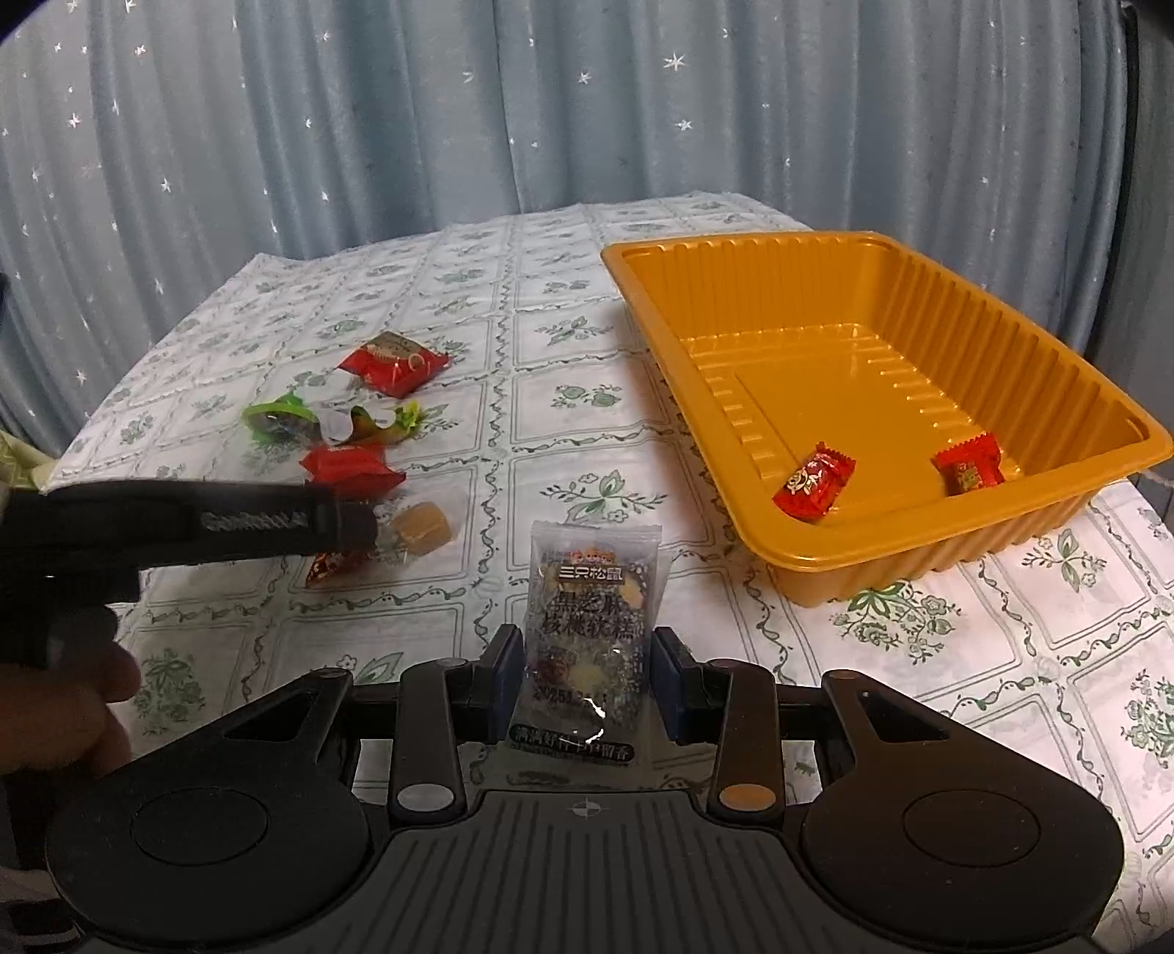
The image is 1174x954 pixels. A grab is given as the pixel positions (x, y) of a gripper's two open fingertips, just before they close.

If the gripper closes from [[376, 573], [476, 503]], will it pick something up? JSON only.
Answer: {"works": true}

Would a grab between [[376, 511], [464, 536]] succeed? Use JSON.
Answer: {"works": false, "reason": "blocked"}

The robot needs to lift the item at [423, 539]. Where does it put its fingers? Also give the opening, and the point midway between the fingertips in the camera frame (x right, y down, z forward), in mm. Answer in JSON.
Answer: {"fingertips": [[381, 556], [464, 509]], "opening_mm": 43, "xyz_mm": [-72, 11, 236]}

